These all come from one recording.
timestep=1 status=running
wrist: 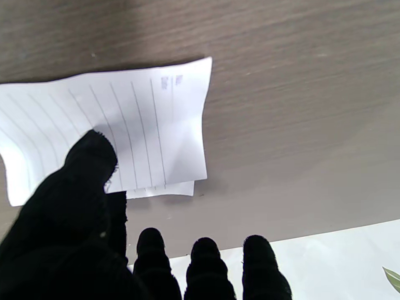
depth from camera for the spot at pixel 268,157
172 millimeters.
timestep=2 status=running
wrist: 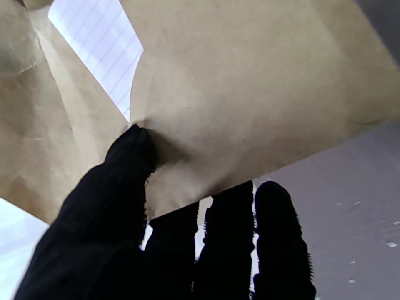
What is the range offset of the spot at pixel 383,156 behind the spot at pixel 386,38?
40 millimeters.
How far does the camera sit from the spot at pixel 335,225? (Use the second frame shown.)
337 millimeters.
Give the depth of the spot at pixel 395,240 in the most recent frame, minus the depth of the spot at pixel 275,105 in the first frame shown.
137 millimeters.
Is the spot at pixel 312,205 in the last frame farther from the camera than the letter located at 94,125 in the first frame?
Yep.
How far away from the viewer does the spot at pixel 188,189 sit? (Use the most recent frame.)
122 millimeters.
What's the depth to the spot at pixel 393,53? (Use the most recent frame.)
202 millimeters.
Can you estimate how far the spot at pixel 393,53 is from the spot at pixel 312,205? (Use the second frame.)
230 millimeters.
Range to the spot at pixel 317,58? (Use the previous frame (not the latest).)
105 millimeters.
